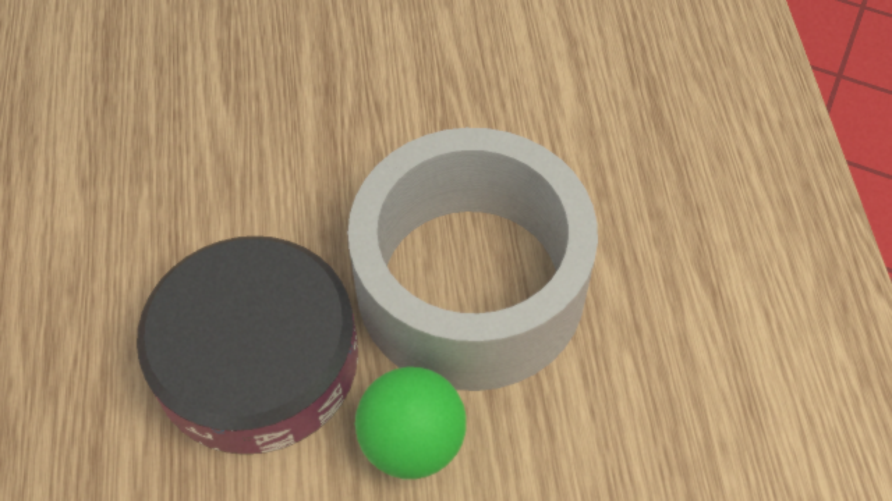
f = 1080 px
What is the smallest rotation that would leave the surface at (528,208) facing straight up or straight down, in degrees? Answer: About 90°.
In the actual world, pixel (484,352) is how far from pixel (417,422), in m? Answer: About 0.039 m.
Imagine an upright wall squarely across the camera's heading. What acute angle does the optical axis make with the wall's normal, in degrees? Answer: About 60°.
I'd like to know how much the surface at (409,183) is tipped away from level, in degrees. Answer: About 90°.
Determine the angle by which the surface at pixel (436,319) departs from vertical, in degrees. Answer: About 90°.
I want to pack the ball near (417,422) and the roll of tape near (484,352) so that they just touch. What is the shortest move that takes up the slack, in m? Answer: About 0.005 m.
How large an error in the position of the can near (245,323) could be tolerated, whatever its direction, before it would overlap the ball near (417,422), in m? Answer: About 0.011 m.
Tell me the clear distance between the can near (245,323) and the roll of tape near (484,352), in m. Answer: About 0.004 m.
